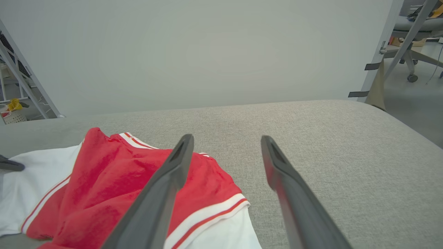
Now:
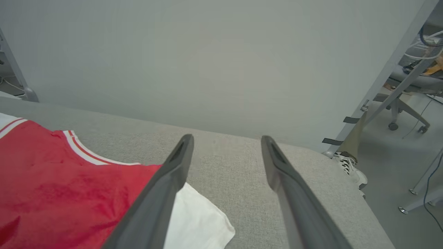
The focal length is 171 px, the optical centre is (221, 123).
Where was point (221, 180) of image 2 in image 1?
[269, 131]
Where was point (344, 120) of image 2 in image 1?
[366, 68]
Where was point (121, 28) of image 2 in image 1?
[137, 35]
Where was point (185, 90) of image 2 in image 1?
[205, 78]
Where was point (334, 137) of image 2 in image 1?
[359, 89]
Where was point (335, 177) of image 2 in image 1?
[375, 112]
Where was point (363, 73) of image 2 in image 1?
[372, 16]
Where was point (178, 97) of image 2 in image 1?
[199, 87]
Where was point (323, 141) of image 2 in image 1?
[349, 95]
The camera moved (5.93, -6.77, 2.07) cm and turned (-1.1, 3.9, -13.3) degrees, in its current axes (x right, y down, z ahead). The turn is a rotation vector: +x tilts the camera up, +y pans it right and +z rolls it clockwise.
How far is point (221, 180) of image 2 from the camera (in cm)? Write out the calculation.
In image 1: (269, 131)
Lens distortion: small
Without the rotation = (269, 131) rotated by (1.1, -3.9, 13.3) degrees = (254, 137)
Parallax in y = 137 - 180 = -43 px
Pixels from centre = 137 - 123 = 14 px
Depth = (focal length * move down - pixels from centre * move ahead) / parallax = (171 * (-6.77) - 14 * 2.07) / (-43) = (-1157.67 - 28.98) / (-43) = -1186.65 / (-43) = 27.6 cm
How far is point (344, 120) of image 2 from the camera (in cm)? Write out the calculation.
In image 1: (366, 68)
Lens distortion: too large to triangulate
Estimated depth ≈ 52.7 cm
